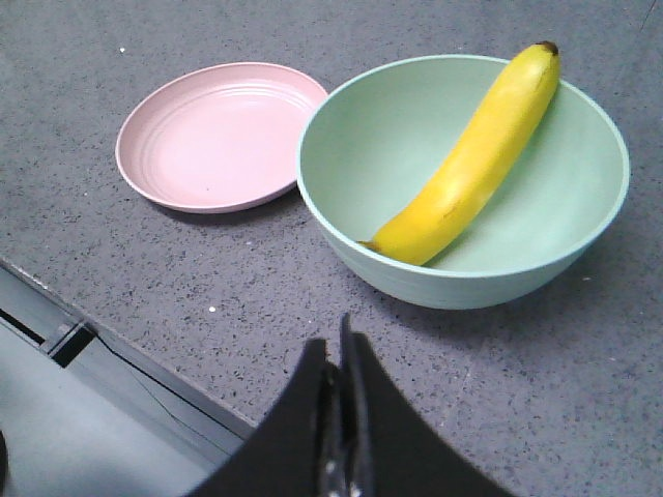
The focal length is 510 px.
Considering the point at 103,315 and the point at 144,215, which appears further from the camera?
the point at 144,215

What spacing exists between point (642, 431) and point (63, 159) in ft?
1.67

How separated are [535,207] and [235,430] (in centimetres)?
25.9

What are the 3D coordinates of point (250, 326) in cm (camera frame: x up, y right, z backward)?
(-6.3, -5.5, -35.8)

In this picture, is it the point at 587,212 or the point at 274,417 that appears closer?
the point at 274,417

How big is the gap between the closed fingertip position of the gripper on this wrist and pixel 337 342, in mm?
232

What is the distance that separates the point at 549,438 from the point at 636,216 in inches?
7.60

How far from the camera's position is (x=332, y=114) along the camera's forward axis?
1.183 feet

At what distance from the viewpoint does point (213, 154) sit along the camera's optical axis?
18.51 inches

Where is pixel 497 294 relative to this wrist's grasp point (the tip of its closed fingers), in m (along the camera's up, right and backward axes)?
(0.001, 0.088, -0.160)

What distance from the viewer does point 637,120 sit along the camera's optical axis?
45.7 cm

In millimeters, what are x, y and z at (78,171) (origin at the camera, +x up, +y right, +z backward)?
(61, -232, -477)

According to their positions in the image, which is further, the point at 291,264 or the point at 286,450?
the point at 291,264

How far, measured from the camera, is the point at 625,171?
11.43 inches

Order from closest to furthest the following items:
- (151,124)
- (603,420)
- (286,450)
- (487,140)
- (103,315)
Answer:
1. (286,450)
2. (603,420)
3. (487,140)
4. (103,315)
5. (151,124)

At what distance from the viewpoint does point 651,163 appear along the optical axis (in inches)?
16.67

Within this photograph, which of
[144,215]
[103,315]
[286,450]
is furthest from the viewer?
[144,215]

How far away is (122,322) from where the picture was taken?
369 mm

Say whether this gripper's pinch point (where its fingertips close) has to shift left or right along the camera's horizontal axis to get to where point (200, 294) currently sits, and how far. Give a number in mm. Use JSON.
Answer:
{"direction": "left", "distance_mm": 98}

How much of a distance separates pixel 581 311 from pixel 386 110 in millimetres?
198

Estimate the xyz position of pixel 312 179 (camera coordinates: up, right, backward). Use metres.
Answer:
(0.037, -0.010, -0.332)

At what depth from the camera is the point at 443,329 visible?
0.34 metres

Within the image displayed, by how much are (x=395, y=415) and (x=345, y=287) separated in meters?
0.29

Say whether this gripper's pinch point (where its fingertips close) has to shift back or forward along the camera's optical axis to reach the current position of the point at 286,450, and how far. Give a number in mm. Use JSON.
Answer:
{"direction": "back", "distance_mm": 45}

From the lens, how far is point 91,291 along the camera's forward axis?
389mm

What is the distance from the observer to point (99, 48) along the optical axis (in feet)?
2.02

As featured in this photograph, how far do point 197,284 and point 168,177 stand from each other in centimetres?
12.1
